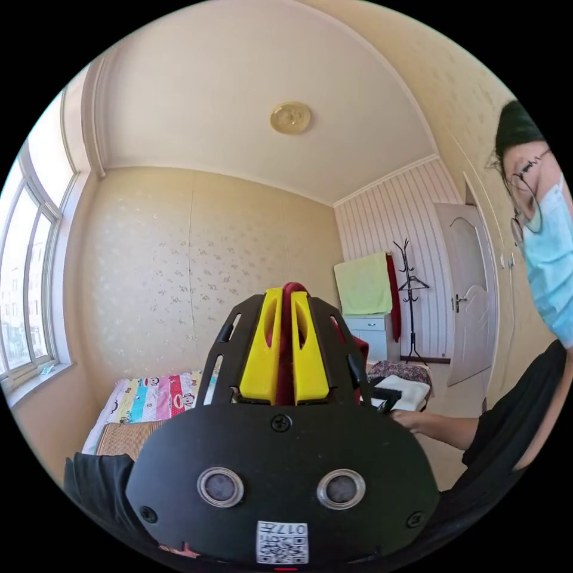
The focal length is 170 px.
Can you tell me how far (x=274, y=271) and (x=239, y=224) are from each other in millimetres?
804

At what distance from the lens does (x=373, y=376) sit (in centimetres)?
105.7

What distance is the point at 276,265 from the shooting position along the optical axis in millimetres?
2394

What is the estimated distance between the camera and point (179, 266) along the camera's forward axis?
1664 mm

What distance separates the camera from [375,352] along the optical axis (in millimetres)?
2294

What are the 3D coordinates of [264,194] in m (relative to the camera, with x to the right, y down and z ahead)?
(-0.364, -1.521, 2.386)

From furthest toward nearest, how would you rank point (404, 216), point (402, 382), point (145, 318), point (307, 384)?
point (404, 216)
point (145, 318)
point (402, 382)
point (307, 384)

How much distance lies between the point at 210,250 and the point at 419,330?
323.9cm

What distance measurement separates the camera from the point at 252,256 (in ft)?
7.19

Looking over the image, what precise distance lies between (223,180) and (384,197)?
2.63m

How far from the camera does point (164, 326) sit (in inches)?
59.62

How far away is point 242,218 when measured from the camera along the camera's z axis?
7.047ft

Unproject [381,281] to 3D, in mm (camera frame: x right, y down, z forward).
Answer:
(1450, -151, 2372)

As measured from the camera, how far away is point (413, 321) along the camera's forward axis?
2218 mm

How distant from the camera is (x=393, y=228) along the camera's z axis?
2.36m

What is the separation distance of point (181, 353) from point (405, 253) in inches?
130.68

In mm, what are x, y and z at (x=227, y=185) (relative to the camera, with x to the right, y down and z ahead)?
(-868, -1510, 2042)

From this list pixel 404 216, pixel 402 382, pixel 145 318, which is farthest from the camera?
pixel 404 216

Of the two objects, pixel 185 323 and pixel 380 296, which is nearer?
pixel 185 323

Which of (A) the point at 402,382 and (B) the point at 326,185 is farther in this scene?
(B) the point at 326,185

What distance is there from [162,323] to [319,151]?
2896 millimetres

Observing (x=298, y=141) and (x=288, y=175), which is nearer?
(x=298, y=141)

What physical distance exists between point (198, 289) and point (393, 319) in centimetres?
284.0
